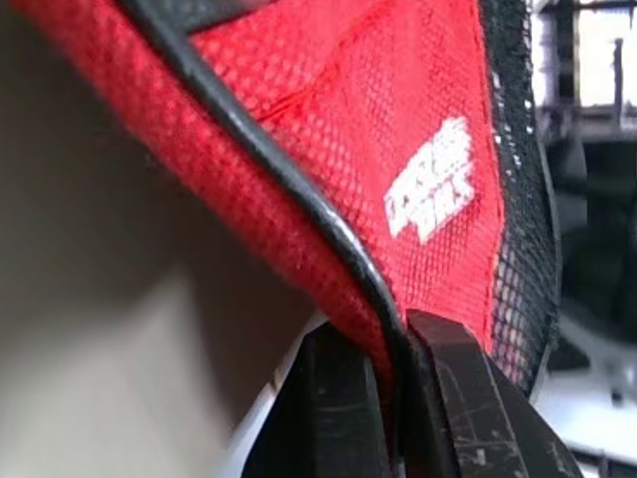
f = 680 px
The distance between the camera and the spot at pixel 337,337 comes out to 7.8 centimeters.
Measured from the camera, the farther of the spot at pixel 504,113 and the spot at pixel 245,214 is the spot at pixel 504,113.
In this photo, of the spot at pixel 420,216 and the spot at pixel 154,382, the one closer to the camera is the spot at pixel 154,382.
Seen from the camera, the spot at pixel 268,111 lies at a depth of 7.2 centimeters.
The z-distance from the camera to the spot at pixel 95,459 is 10.0 centimeters.
From the spot at pixel 95,459 to the spot at pixel 245,214 it is 5.4 centimeters.
